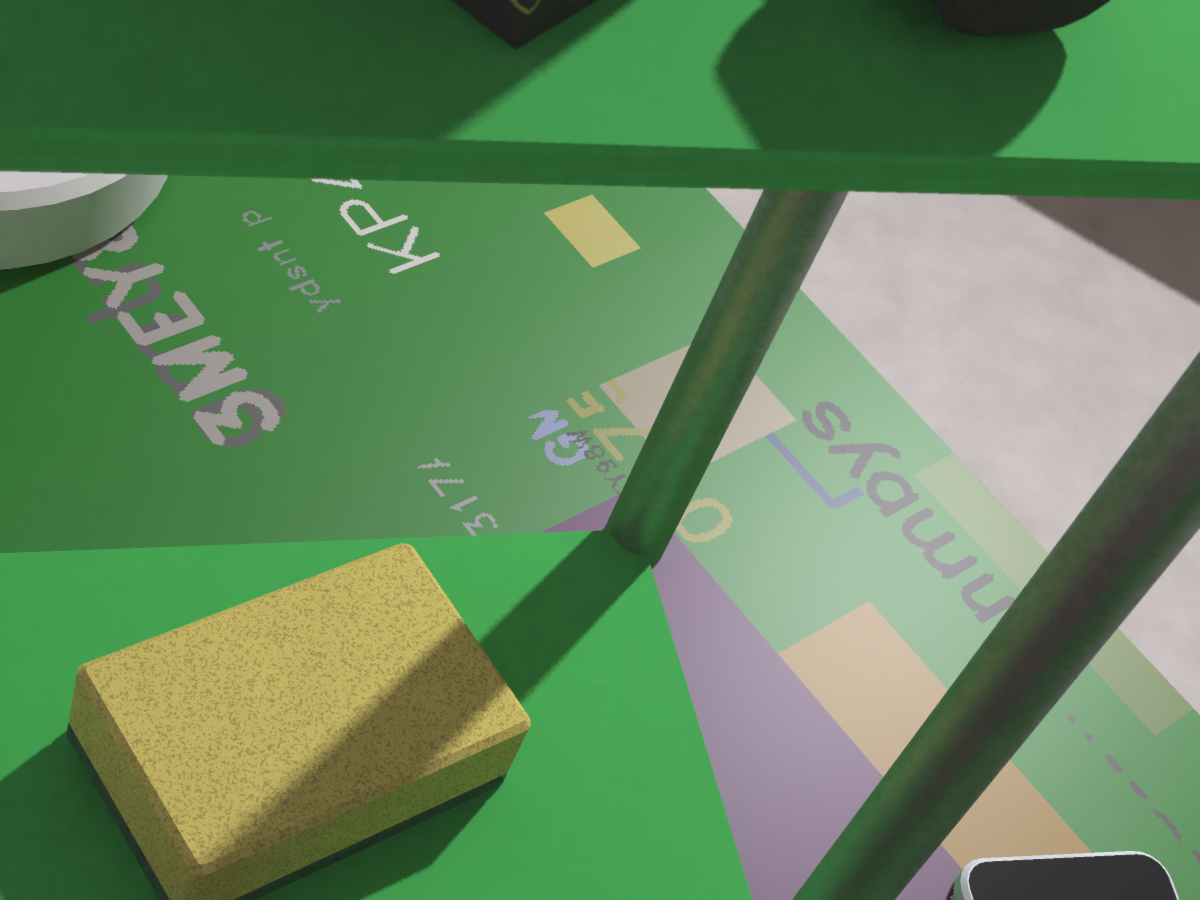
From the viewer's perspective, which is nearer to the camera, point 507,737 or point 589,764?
point 507,737

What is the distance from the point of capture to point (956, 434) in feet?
6.328

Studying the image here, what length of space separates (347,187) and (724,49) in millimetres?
440

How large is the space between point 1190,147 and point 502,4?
116 mm

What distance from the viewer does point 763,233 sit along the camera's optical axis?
22.66 inches

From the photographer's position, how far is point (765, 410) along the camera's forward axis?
74.6 cm

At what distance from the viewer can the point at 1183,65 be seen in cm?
36.3

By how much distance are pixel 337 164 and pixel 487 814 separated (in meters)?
0.338

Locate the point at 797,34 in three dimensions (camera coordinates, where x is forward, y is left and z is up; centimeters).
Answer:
(33.9, -3.1, 6.5)

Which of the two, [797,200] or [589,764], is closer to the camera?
[797,200]

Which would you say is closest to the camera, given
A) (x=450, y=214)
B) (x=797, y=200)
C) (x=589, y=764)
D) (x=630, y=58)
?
(x=630, y=58)

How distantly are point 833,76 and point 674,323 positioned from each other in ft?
1.396

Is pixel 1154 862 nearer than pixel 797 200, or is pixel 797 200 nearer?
pixel 797 200

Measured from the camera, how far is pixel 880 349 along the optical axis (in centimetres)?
197.0

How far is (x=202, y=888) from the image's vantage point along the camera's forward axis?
1.779ft

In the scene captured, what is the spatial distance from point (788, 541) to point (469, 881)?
178 millimetres

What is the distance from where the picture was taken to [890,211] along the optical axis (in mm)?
2094

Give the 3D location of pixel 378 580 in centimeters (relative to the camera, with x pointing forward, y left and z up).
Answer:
(60.4, 6.2, -3.6)

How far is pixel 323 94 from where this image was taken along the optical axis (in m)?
0.300

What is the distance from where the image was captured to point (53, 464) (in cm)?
65.0

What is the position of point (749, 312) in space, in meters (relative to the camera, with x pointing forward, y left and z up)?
(0.594, -0.041, 0.038)

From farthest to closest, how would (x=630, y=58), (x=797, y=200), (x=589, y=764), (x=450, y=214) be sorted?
(x=450, y=214) → (x=589, y=764) → (x=797, y=200) → (x=630, y=58)

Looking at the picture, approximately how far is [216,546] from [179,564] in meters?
0.013
